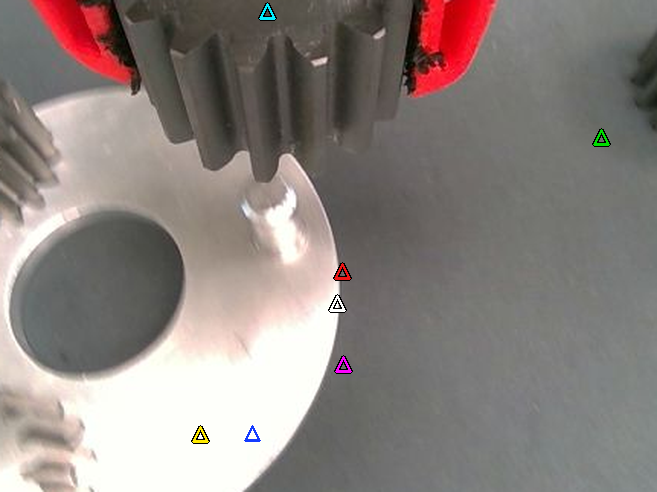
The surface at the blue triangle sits 6 inches from the camera.
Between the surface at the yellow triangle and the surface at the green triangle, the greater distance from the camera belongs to the surface at the green triangle.
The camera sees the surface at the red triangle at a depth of 7 inches.
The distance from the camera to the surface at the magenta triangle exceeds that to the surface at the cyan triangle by 4 inches.
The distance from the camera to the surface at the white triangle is 7 inches.
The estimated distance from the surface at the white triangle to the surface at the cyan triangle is 4 inches.
